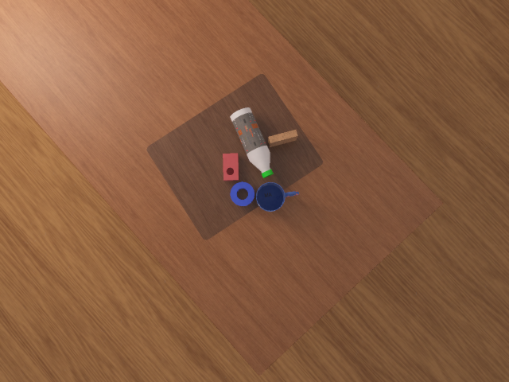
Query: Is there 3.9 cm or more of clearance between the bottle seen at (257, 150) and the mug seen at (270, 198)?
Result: No
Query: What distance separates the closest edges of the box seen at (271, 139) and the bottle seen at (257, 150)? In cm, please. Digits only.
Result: 0.8
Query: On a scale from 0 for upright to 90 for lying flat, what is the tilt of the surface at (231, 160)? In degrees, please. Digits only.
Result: 90
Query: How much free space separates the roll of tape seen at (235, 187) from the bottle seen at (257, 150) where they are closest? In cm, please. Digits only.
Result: 3.9
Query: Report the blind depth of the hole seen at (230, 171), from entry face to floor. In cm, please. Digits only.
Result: 1.7
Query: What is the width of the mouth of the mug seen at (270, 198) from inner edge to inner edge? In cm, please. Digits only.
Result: 7.3
